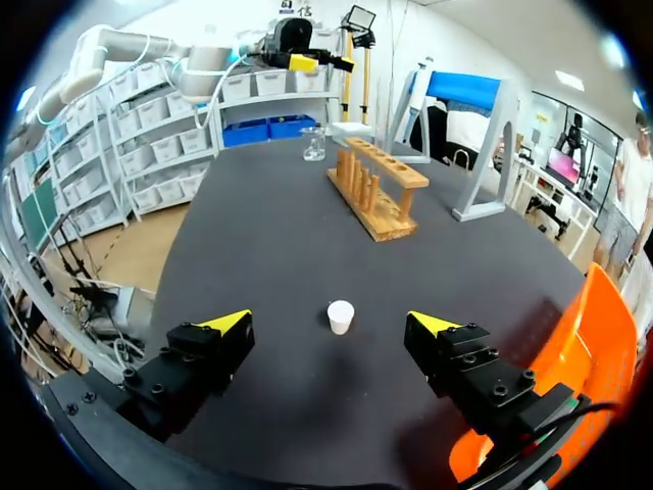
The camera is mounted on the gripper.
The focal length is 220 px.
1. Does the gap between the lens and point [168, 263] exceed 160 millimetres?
yes
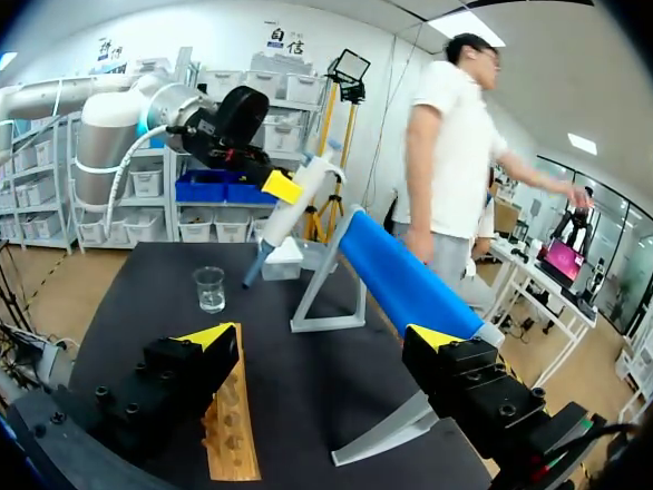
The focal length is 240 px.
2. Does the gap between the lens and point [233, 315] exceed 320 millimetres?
yes
